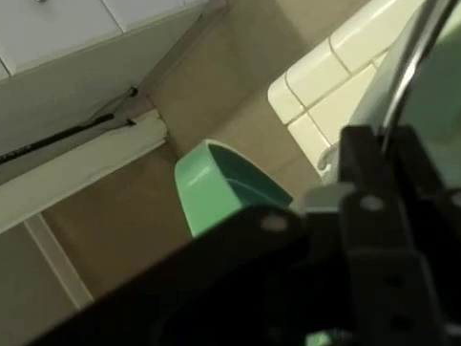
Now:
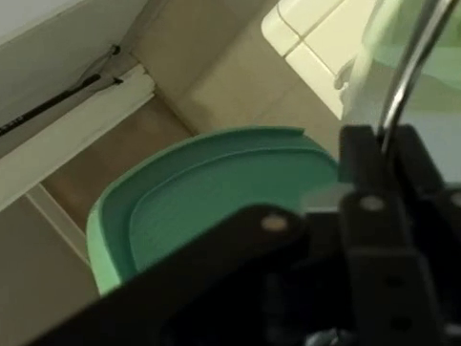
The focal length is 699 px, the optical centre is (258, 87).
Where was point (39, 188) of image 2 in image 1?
[38, 218]
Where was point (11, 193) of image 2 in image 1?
[10, 219]
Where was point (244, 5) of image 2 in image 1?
[264, 66]
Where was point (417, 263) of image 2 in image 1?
on the gripper
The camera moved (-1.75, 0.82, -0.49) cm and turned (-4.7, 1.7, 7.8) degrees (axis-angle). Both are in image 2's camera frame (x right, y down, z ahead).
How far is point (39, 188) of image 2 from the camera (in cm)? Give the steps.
Same point in image 1: (38, 218)
Lens distortion: small
Without the rotation = (38, 218) rotated by (4.7, -1.7, -7.8) degrees = (34, 190)
Parallax in x = 34 - 39 = -5 px, too small to triangulate
Estimated depth ≈ 329.3 cm
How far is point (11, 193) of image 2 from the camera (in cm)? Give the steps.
Same point in image 1: (10, 219)
Lens distortion: small
Without the rotation = (10, 219) rotated by (4.7, -1.7, -7.8) degrees = (6, 195)
Parallax in x = 6 - 11 = -5 px, too small to triangulate
Estimated depth ≈ 195.5 cm
